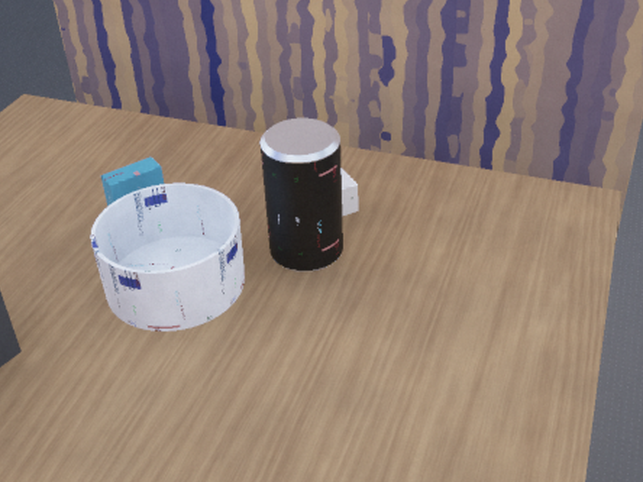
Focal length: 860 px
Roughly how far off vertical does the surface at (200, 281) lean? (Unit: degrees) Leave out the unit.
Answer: 1
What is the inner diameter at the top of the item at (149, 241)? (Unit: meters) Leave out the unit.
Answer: 0.115
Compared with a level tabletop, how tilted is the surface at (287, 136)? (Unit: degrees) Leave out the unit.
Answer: 0
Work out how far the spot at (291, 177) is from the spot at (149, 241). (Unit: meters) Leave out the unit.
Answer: 0.170
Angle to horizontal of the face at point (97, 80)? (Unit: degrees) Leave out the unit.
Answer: 90
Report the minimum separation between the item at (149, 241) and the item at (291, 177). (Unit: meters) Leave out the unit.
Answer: 0.026
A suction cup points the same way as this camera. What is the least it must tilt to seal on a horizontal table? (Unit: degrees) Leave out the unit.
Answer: 51
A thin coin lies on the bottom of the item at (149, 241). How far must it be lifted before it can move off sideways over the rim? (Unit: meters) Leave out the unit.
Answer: 0.056
